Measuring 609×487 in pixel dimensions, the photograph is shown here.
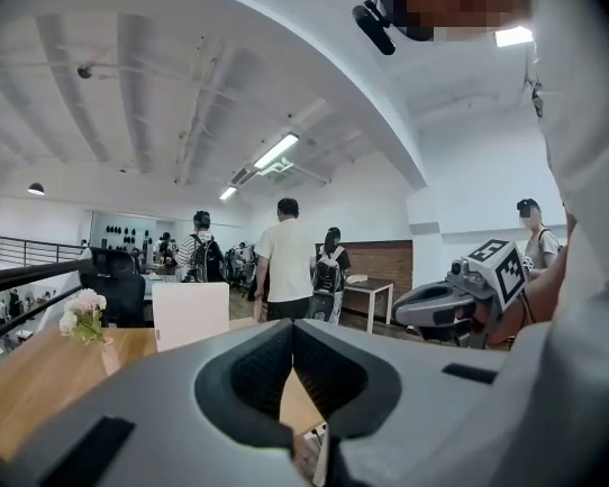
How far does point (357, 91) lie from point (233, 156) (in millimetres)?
3659

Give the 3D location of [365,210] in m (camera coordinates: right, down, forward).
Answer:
(1.163, -0.619, 3.112)

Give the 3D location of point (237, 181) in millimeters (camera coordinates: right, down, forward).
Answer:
(-1543, -1460, 3608)

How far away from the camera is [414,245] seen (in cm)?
237.3

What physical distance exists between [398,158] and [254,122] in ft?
8.123

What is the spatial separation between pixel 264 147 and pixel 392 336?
4.138 m

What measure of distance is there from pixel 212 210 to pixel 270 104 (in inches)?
178.29

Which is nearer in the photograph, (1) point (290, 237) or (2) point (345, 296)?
(1) point (290, 237)

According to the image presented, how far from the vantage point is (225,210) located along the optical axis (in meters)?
5.780

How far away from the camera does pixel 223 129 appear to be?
266.0cm

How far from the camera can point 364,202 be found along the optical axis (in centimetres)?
313.3

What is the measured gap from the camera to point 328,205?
3.747 meters

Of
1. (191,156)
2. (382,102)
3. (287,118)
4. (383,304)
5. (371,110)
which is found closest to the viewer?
(371,110)

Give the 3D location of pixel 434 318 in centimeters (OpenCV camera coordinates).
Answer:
(15.0, 8.6, 16.4)

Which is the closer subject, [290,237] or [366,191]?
[290,237]

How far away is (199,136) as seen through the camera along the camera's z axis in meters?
2.758

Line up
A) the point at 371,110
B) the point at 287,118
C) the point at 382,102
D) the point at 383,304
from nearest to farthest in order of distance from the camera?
the point at 371,110
the point at 382,102
the point at 287,118
the point at 383,304

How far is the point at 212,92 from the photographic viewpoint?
155.8 cm

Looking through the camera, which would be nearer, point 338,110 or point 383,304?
point 338,110

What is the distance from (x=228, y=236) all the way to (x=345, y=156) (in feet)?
14.818

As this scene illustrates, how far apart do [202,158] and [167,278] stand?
335.8cm

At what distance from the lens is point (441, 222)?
2090 millimetres

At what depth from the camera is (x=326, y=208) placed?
149.05 inches
